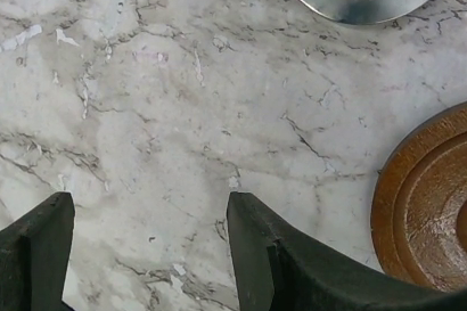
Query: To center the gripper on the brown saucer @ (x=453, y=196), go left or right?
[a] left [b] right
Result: b
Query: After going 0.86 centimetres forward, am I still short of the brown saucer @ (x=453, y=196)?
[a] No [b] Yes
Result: b
